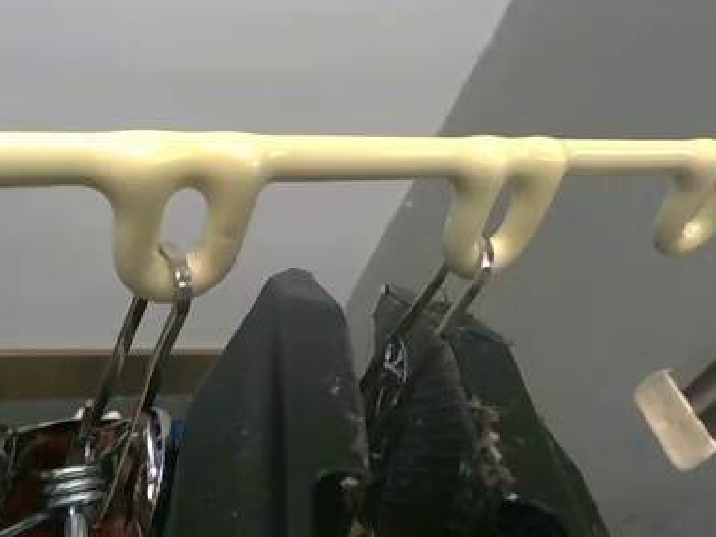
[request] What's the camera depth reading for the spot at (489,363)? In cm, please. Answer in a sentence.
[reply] In this image, the depth of the spot at (489,363) is roughly 8.2 cm.
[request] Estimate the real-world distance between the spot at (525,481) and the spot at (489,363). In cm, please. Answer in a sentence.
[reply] The distance separating the spot at (525,481) and the spot at (489,363) is roughly 1.7 cm.
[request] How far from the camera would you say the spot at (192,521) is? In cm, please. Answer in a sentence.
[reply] The distance between the camera and the spot at (192,521) comes out to 6.3 cm.
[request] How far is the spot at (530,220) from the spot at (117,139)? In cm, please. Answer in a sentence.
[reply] The distance separating the spot at (530,220) and the spot at (117,139) is roughly 5.6 cm.
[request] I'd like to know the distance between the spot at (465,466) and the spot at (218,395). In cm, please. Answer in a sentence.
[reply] Taking depth into account, the spot at (465,466) and the spot at (218,395) are 2.4 cm apart.
